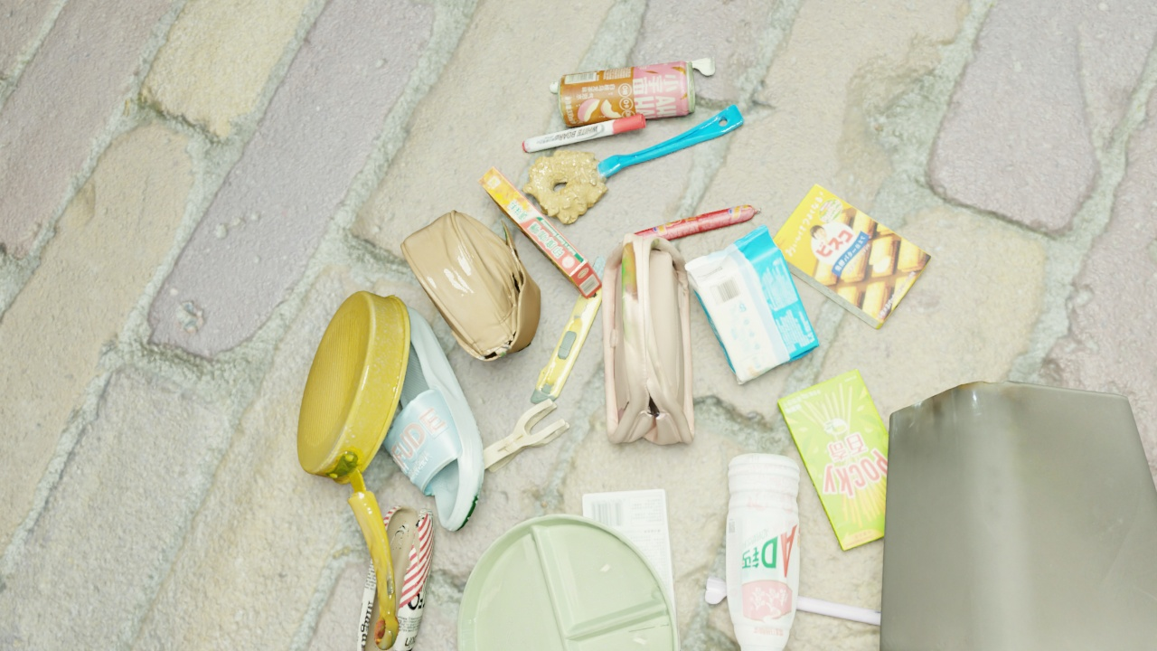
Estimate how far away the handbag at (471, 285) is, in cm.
82.5
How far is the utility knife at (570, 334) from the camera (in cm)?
89.4
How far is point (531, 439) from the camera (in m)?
0.835
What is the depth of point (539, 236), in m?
0.870
